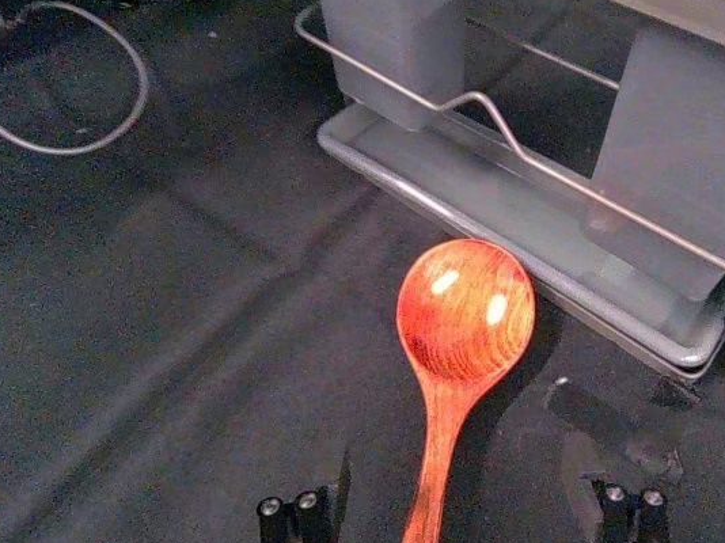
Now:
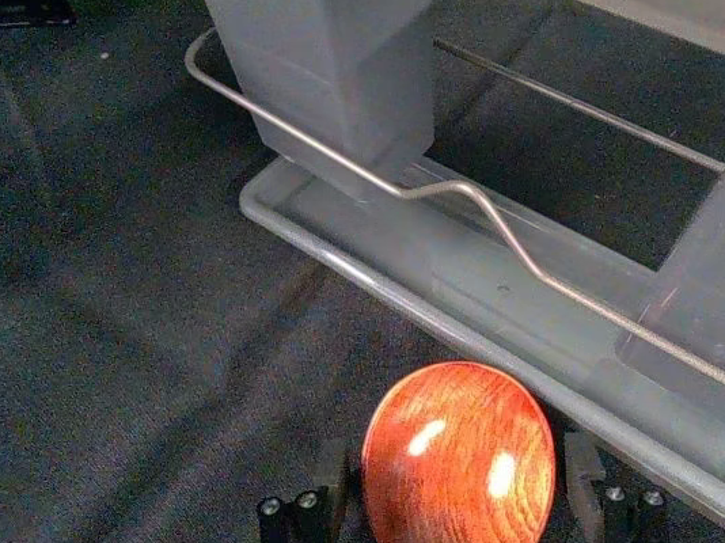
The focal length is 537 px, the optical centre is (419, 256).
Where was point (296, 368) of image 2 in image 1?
[353, 252]
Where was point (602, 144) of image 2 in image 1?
[599, 112]
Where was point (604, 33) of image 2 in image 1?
[612, 28]
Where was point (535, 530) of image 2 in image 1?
[517, 352]
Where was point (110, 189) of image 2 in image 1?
[219, 126]
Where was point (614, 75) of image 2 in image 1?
[616, 61]
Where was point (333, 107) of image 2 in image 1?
[396, 53]
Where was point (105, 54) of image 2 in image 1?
[214, 34]
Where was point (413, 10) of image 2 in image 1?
out of view
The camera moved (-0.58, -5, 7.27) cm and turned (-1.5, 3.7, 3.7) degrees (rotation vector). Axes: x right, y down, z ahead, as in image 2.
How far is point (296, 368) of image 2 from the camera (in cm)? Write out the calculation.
Match in image 1: (353, 252)
Lens distortion: small
With the camera's turn undone = (353, 252) rotated by (1.5, -3.7, -3.7) degrees = (317, 243)
Shift in y = 243 - 368 = -125 px
Pixels from centre = 243 - 256 = -13 px
Depth = (focal length · move down - pixels from centre · move ahead) / shift = (537 · (-5) - (-13) · 7.27) / (-125) = (-2685 - (-94.51)) / (-125) = -2590.49 / (-125) = 20.7 cm
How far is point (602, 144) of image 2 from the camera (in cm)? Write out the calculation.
Match in image 1: (599, 112)
Lens distortion: small
With the camera's turn undone = (599, 112) rotated by (1.5, -3.7, -3.7) degrees = (552, 90)
Shift in y = 90 - 144 = -54 px
Pixels from centre = 90 - 256 = -166 px
Depth = (focal length · move down - pixels from centre · move ahead) / shift = (537 · (-5) - (-166) · 7.27) / (-54) = (-2685 - (-1206.82)) / (-54) = -1478.18 / (-54) = 27.4 cm
